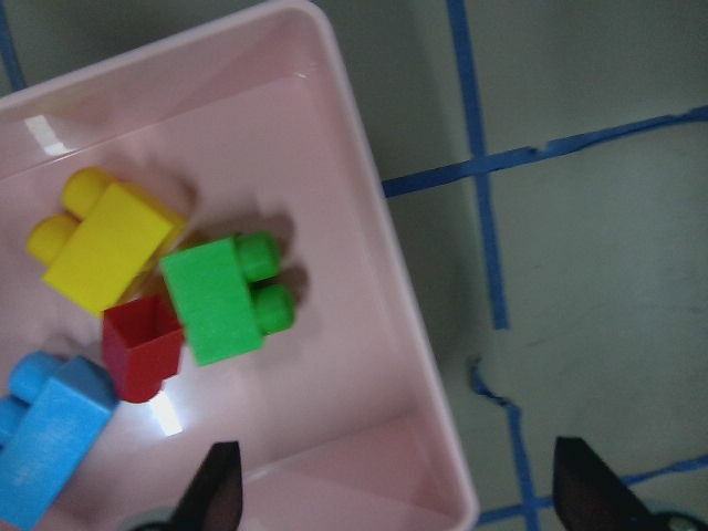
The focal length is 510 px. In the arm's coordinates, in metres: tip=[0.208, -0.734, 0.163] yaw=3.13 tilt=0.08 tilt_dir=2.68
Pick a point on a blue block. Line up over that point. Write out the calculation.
Blue block: pixel (55, 414)
Going straight down, the gripper lands at: (358, 322)
Offset right in the picture ≈ -0.168 m
Offset up in the picture ≈ -0.037 m
Picture right, in the arm's axes = (cos(yaw), sin(yaw)) = (cos(3.13), sin(3.13)) = (-1.000, 0.012)
Picture up, in the arm's axes = (-sin(yaw), cos(yaw)) = (-0.012, -1.000)
Move = offset right × picture right + offset up × picture up = -0.168 × (-1.000, 0.012) + (-0.037) × (-0.012, -1.000) = (0.168, 0.035) m
Target = tip + move = (0.208, -0.734) + (0.168, 0.035) = (0.376, -0.699) m
Distance to move = √(0.168² + 0.035²) = 0.172 m
Lined up before moving (within 0.02 m)? 0.172 ≥ 0.02, so no
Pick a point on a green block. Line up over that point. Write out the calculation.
Green block: pixel (227, 314)
Going straight down, the gripper lands at: (358, 322)
Offset right in the picture ≈ -0.072 m
Offset up in the picture ≈ 0.016 m
Picture right, in the arm's axes = (cos(yaw), sin(yaw)) = (cos(3.13), sin(3.13)) = (-1.000, 0.012)
Picture up, in the arm's axes = (-sin(yaw), cos(yaw)) = (-0.012, -1.000)
Move = offset right × picture right + offset up × picture up = -0.072 × (-1.000, 0.012) + 0.016 × (-0.012, -1.000) = (0.072, -0.017) m
Target = tip + move = (0.208, -0.734) + (0.072, -0.017) = (0.280, -0.751) m
Distance to move = √(0.072² + (-0.017)²) = 0.074 m
Lined up before moving (within 0.02 m)? 0.074 ≥ 0.02, so no
